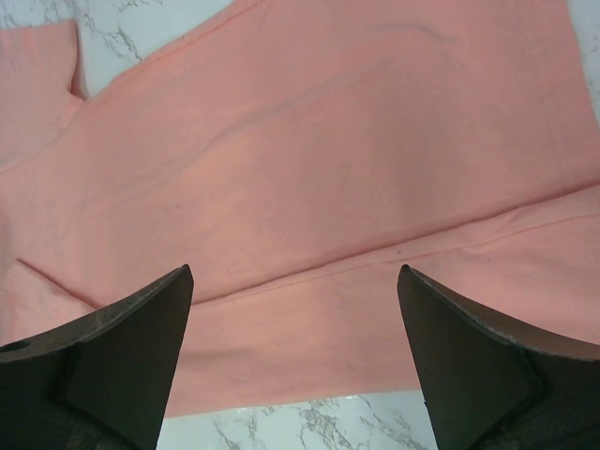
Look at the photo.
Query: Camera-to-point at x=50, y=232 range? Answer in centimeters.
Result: I'd say 41.6 cm.
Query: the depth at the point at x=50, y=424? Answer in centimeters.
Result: It's 6.6 cm away.
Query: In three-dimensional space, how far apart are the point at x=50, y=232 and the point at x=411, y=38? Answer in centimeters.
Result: roughly 42.1 cm
